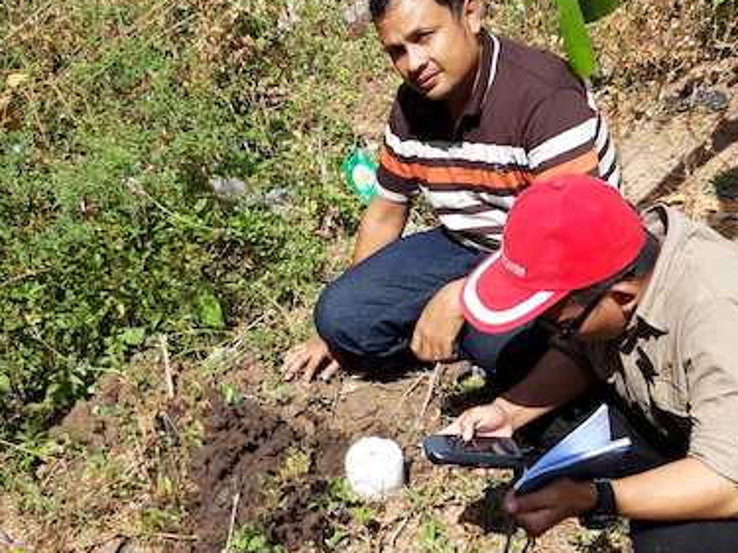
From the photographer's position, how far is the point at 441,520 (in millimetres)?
2820

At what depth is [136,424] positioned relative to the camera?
10.6 feet

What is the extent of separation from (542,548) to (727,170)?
2388 millimetres

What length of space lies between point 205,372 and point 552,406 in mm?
1470

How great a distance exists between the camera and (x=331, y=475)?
2951 mm

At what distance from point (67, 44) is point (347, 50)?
1540mm

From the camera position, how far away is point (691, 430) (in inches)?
74.6

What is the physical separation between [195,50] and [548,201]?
136 inches

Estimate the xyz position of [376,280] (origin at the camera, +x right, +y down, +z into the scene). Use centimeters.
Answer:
(3, 1, 318)

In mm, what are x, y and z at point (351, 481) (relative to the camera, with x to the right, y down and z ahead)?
(-54, 653, 2899)

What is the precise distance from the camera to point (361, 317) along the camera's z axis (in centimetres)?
320

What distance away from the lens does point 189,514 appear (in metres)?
2.79

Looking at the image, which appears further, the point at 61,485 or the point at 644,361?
the point at 61,485

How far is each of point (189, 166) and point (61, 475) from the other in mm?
1385

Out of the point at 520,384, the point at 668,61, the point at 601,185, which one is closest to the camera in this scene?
the point at 601,185

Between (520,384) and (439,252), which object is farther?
(439,252)

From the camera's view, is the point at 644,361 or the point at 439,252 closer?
the point at 644,361

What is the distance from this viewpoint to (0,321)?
3.26 meters

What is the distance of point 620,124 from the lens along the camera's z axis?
4.66 m

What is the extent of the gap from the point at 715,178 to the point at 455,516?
90.2 inches

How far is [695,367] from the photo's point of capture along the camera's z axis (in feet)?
5.92

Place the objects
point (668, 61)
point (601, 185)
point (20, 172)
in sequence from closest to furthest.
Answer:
point (601, 185), point (20, 172), point (668, 61)

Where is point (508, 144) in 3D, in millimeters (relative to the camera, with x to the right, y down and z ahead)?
(425, -399, 2740)
